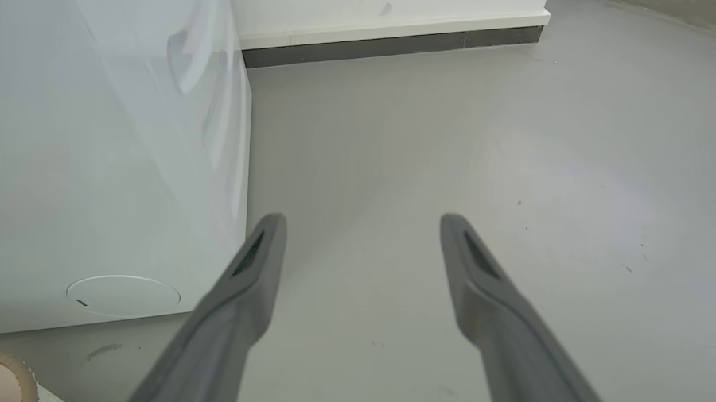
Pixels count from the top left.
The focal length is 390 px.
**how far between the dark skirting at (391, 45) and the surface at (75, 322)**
77.1 cm or so.

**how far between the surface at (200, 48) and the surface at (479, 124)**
51.8 cm or so.

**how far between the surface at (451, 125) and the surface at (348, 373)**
49.2 cm or so.

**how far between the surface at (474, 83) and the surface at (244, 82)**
47.4 cm or so.

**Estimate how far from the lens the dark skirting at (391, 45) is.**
The depth is 88.3 cm.

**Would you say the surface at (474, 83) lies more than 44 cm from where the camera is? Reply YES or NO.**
YES

